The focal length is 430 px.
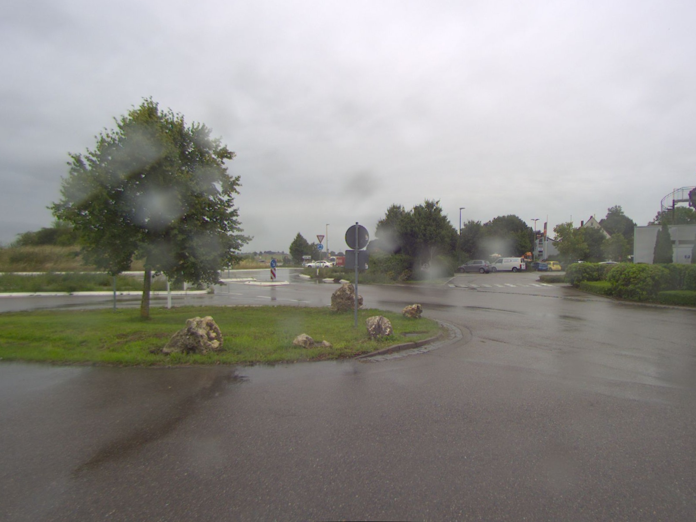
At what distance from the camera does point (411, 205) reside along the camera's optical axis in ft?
120

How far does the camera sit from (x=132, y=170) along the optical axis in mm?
10809

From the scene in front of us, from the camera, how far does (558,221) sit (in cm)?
3059

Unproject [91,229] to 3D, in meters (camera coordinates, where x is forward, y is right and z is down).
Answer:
(10.98, -6.34, -0.74)

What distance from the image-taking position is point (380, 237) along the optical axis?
40366mm

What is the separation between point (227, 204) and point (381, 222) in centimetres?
2869

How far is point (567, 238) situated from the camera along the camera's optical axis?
31.4 m

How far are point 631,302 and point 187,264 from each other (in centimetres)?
1892

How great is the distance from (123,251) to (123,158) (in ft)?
9.21

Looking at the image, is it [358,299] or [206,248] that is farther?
[358,299]

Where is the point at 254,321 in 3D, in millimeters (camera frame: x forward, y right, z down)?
(11270, -2411, 1518)

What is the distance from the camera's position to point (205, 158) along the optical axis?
39.0 ft

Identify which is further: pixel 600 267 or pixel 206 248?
pixel 600 267

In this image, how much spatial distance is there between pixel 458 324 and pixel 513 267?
1999 inches

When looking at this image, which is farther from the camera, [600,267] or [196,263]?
[600,267]

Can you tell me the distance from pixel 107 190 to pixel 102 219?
838mm

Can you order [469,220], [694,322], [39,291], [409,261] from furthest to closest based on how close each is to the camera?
[469,220] → [409,261] → [39,291] → [694,322]

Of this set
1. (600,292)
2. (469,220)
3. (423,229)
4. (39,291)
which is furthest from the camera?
(469,220)

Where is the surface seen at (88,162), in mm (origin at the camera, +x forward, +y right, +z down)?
(11488, -6690, -2445)

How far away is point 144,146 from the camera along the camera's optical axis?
33.8 ft

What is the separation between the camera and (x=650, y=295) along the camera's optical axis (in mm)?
19323

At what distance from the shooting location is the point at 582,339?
8507 millimetres

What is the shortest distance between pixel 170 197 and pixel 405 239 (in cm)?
2574
